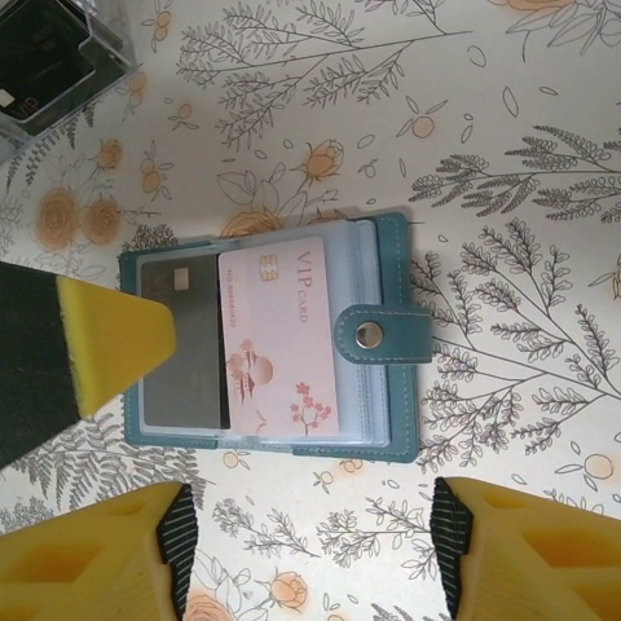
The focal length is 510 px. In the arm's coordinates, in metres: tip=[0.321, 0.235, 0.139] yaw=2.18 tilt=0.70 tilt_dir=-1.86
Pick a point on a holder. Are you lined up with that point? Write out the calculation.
Holder: at (382, 339)
Spot straight below the gripper: (453, 421)
Offset right in the picture ≈ -0.018 m
Offset up in the picture ≈ 0.032 m
Picture right, in the arm's axes = (cos(yaw), sin(yaw)) = (cos(2.18), sin(2.18)) = (-0.572, 0.820)
Picture up, in the arm's axes = (-sin(yaw), cos(yaw)) = (-0.820, -0.572)
Move = offset right × picture right + offset up × picture up = -0.018 × (-0.572, 0.820) + 0.032 × (-0.820, -0.572) = (-0.016, -0.033) m
New position = tip + move = (0.321, 0.235) + (-0.016, -0.033) = (0.305, 0.202) m
Length of the move = √((-0.016)² + (-0.033)²) = 0.037 m
Lined up (within 0.02 m)? 0.037 ≥ 0.02, so no
